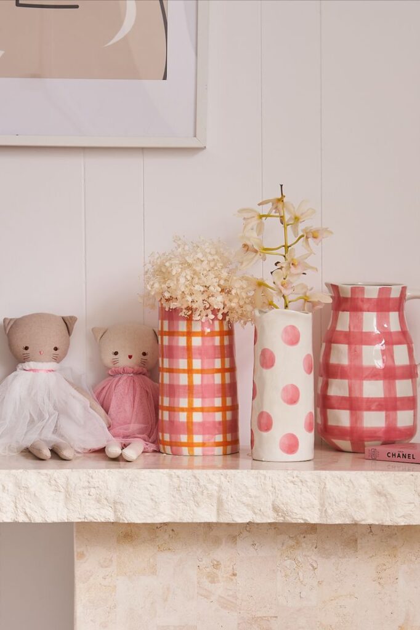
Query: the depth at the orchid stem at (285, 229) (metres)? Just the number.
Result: 1.75
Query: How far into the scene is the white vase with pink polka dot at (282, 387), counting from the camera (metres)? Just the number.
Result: 1.69
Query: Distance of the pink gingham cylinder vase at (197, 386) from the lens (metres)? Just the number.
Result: 1.74
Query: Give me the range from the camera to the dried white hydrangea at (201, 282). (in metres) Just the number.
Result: 1.70
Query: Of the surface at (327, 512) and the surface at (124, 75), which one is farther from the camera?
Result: surface at (124, 75)
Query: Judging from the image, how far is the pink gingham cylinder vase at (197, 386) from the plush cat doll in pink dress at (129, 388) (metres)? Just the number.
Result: 0.15
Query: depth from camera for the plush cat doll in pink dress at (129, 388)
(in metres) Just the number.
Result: 1.83
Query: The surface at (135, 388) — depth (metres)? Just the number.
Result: 1.83
